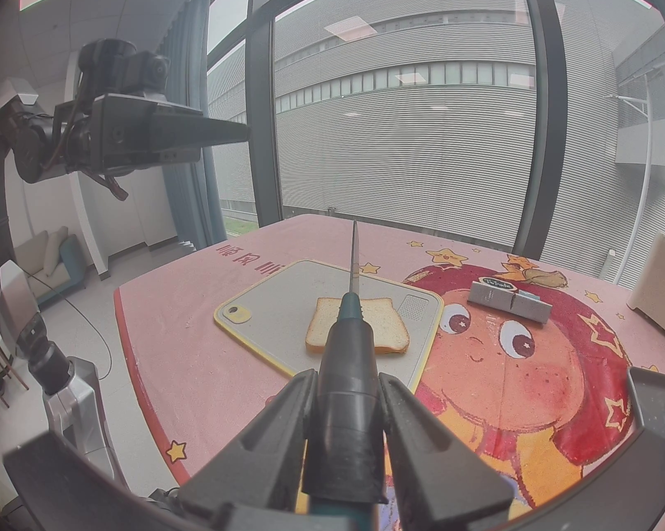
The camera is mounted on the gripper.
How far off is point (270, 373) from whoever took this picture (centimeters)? 19.0
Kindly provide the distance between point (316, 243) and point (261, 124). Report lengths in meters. 1.173
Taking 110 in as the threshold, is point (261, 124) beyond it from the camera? Nope
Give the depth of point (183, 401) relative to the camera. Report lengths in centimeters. 15.6
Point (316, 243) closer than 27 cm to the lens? Nope
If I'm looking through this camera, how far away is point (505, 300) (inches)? 9.1
